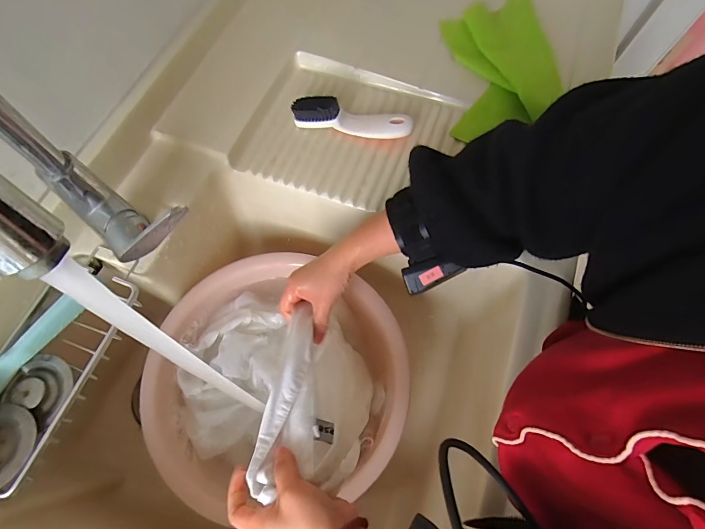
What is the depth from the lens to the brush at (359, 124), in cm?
53.5
